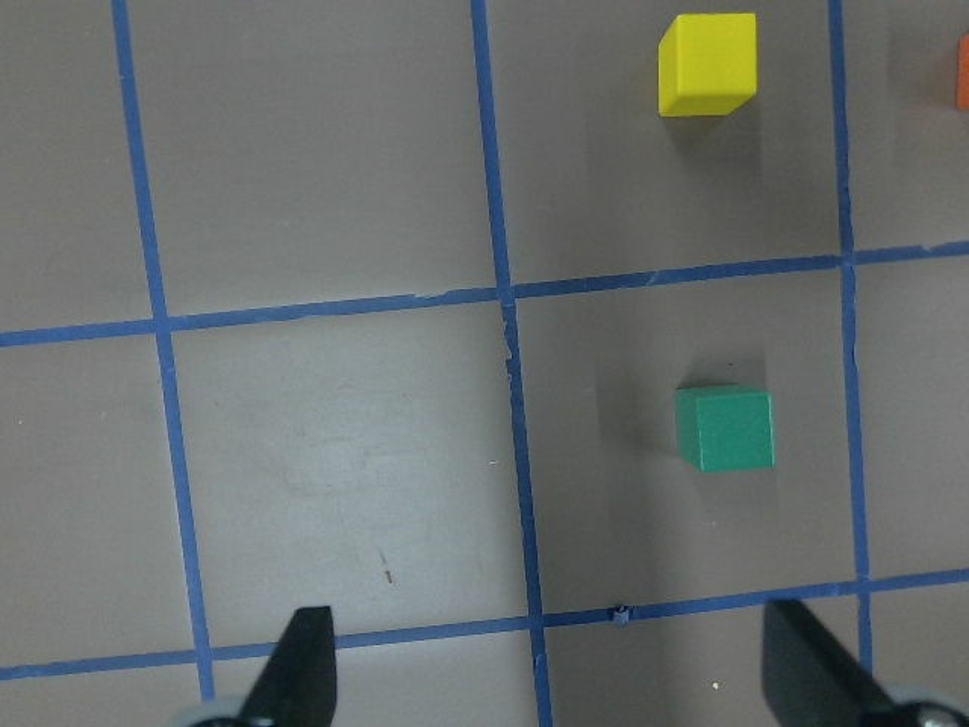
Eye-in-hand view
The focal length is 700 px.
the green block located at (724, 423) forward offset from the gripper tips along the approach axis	11.4 inches
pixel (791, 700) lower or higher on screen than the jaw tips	Lower
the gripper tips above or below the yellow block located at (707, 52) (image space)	Below
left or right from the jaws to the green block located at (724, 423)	Right
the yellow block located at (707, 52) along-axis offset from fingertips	11.6 inches
